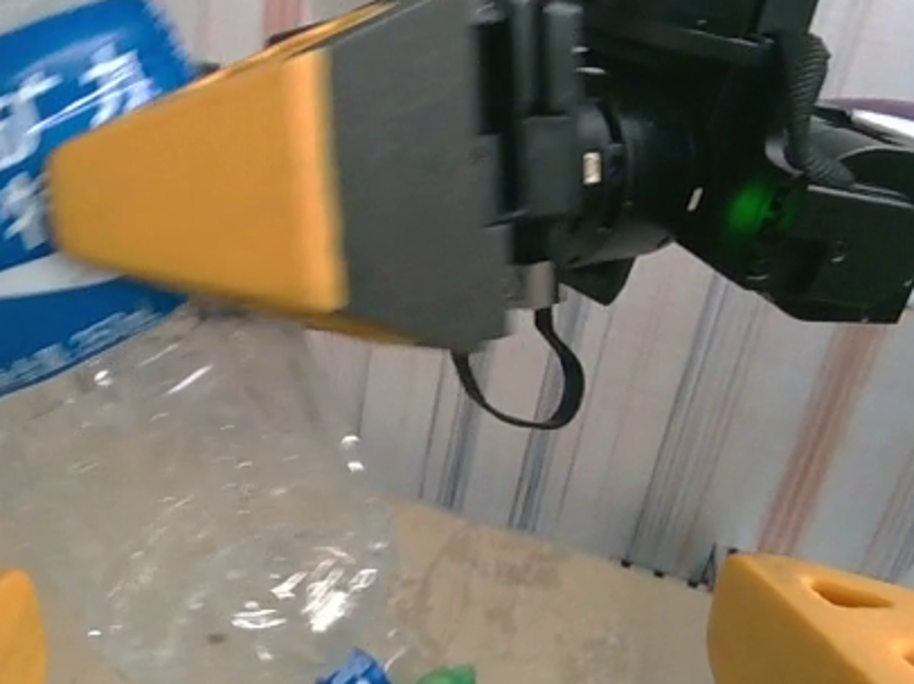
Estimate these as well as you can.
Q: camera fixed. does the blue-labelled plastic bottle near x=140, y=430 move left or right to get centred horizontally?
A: right
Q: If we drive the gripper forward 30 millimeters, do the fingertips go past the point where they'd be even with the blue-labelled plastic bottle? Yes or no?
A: No
